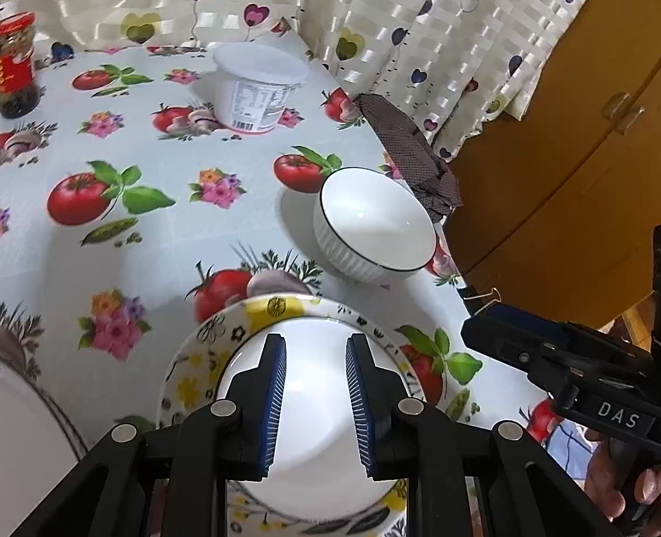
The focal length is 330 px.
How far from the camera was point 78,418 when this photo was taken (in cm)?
15.8

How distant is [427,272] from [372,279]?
0.381 feet

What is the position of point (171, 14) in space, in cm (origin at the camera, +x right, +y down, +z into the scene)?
(-25.8, -42.2, 37.7)

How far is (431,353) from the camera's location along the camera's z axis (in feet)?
1.007

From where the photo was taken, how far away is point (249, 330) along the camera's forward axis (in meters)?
0.215

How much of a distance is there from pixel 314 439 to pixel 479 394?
188 mm

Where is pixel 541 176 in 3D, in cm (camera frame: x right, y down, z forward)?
(61.4, -26.0, 78.4)

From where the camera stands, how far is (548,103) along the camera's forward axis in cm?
69.6

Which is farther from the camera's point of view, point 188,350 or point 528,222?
point 528,222

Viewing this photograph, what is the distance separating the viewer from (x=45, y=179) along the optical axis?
0.753 ft

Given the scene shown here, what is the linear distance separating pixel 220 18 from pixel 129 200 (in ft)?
1.356

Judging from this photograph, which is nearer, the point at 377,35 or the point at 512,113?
the point at 377,35

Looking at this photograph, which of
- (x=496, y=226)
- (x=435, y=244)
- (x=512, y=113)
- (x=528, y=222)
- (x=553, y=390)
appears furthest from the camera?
(x=496, y=226)

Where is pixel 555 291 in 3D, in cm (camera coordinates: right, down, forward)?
(68.2, 7.3, 82.7)

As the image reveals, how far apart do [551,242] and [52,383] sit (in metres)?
1.076

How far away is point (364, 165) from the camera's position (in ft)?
1.391

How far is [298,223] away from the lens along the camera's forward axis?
328 millimetres

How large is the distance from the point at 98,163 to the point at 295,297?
0.834ft

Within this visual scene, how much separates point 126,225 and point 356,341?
23.9 cm

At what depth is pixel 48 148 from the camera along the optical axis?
0.808ft

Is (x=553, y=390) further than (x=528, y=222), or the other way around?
(x=528, y=222)

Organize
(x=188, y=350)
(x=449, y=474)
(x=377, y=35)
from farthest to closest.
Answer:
1. (x=377, y=35)
2. (x=188, y=350)
3. (x=449, y=474)

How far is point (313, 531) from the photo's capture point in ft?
0.510
